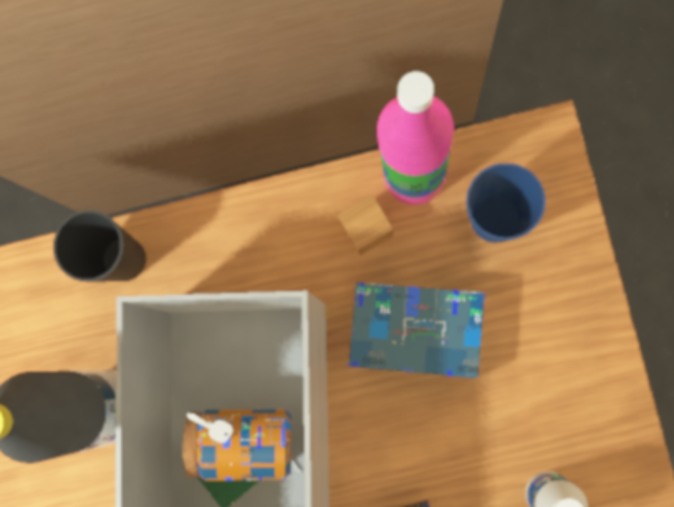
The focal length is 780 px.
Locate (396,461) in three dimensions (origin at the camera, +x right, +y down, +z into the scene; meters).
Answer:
(0.072, 0.250, 0.929)

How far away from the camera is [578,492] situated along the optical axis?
0.815m

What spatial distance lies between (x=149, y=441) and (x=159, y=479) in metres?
0.059

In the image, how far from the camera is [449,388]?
936 millimetres

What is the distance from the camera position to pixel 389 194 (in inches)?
38.44

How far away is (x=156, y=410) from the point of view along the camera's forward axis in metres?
0.907

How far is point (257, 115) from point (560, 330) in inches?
31.61

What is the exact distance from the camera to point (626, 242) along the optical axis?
71.22 inches

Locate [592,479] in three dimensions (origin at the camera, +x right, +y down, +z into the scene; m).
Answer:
(0.300, 0.265, 0.905)

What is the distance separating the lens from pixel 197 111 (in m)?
1.433

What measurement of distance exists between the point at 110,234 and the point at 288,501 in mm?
394

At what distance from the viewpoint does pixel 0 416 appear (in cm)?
66.5

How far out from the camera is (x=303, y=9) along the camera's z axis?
1.150 metres

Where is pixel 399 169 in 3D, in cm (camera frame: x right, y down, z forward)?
(6.5, -8.6, 81.5)

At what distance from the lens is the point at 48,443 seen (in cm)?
72.0
